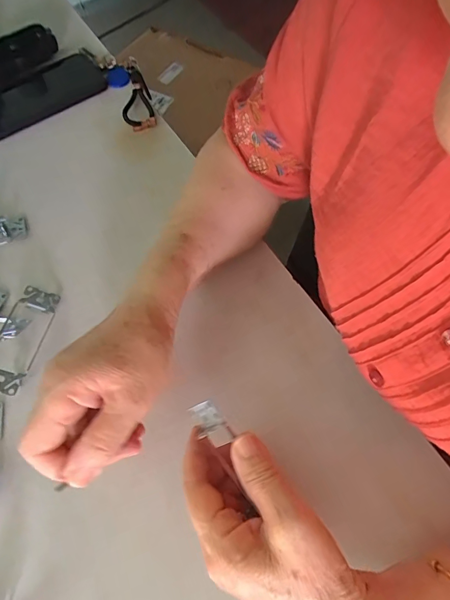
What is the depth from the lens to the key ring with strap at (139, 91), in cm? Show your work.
Opposite edges: (110, 56), (143, 130)
Real span across the view ≈ 10.7 cm
Span in pixels = √((143 - 110)² + (130 - 56)²) = 81 px
Focal length ≈ 390 px
Distance from the camera = focal length × real span / span in pixels = 390 × 10.7 / 81 = 51.5 cm
